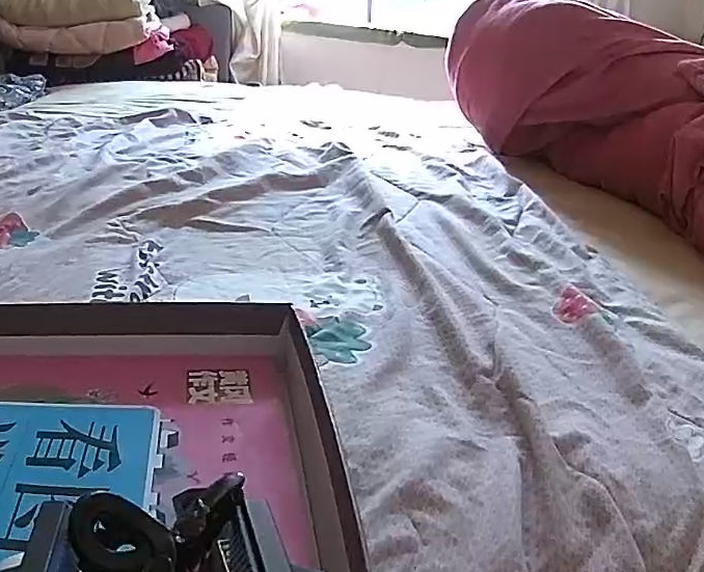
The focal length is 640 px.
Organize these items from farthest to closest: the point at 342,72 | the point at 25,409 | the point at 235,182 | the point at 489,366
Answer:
the point at 342,72
the point at 235,182
the point at 489,366
the point at 25,409

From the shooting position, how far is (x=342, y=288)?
46.6 cm

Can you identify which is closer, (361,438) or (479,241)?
(361,438)

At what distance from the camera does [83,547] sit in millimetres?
98

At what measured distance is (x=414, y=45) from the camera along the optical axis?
288.3 centimetres

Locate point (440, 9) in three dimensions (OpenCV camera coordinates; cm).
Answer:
(60.6, -159.4, 348.8)

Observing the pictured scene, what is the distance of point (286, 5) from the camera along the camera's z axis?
3.06m

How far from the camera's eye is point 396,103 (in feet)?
4.91

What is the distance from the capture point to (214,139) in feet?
2.87

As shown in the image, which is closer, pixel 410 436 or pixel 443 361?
pixel 410 436

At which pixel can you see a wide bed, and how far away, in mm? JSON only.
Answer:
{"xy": [529, 418], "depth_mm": 306}

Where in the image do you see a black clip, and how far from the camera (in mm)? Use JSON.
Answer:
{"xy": [134, 553], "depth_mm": 101}

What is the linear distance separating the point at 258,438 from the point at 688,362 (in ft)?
1.06

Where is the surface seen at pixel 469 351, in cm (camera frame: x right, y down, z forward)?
(7.1, 3.7, 37.6)

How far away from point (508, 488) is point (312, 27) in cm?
284.0

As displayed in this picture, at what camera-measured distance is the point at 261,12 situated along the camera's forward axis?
259.0 centimetres

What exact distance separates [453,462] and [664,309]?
350 mm

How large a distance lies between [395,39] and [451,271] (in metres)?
2.62

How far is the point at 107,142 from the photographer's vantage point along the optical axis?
0.80 m
